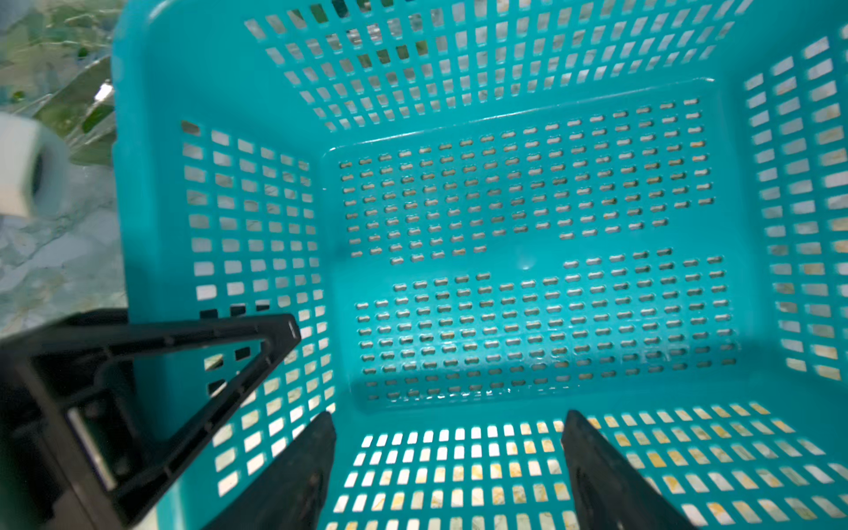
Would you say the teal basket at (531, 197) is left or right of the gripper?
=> Right
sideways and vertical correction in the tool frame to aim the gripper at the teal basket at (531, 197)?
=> Right: 64 mm, up: 29 mm
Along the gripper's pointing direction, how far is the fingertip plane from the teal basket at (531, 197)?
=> Roughly 148 mm
